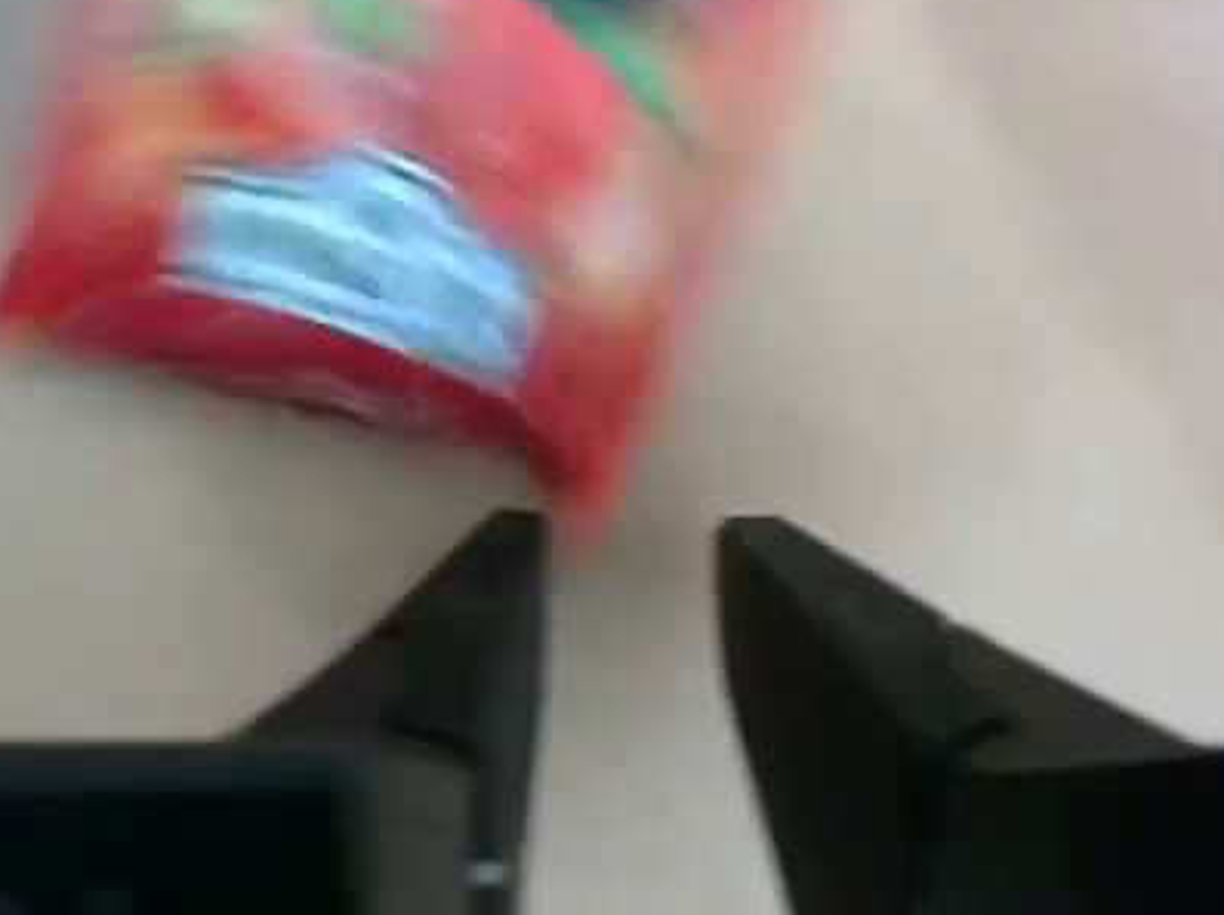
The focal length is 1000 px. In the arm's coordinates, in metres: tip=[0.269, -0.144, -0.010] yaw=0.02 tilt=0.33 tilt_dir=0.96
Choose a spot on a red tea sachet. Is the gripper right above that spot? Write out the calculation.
Red tea sachet: at (390, 146)
Going straight down, the gripper lands at: (628, 535)
Error right in the image ≈ -0.026 m
Error up in the image ≈ 0.041 m
Image right, in the arm's axes = (cos(yaw), sin(yaw)) = (cos(0.02), sin(0.02)) = (1.000, 0.020)
Image up, in the arm's axes = (-sin(yaw), cos(yaw)) = (-0.020, 1.000)
Move = error right × image right + error up × image up = -0.026 × (1.000, 0.020) + 0.041 × (-0.020, 1.000) = (-0.027, 0.040) m
Target = tip + move = (0.269, -0.144) + (-0.027, 0.040) = (0.242, -0.104) m
Length of the move = √((-0.027)² + 0.040²) = 0.048 m
Lined up (within 0.02 m)? 0.048 ≥ 0.02, so no
